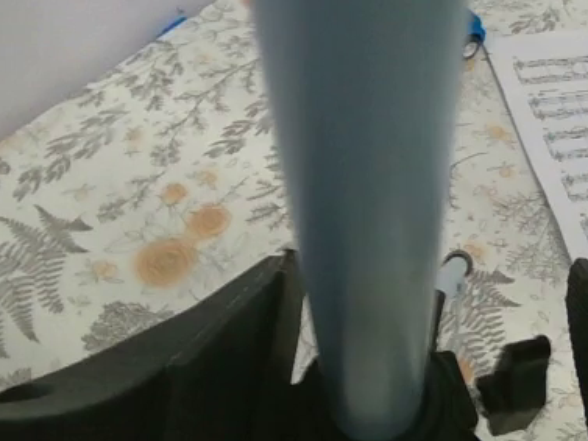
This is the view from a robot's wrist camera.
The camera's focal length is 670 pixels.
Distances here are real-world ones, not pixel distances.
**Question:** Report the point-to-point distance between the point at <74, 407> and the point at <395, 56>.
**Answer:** 4.4 cm

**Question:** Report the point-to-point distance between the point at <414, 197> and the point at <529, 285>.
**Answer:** 40.3 cm

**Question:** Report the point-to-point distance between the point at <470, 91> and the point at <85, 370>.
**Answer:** 51.1 cm

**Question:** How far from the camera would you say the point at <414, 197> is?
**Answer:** 7.6 cm

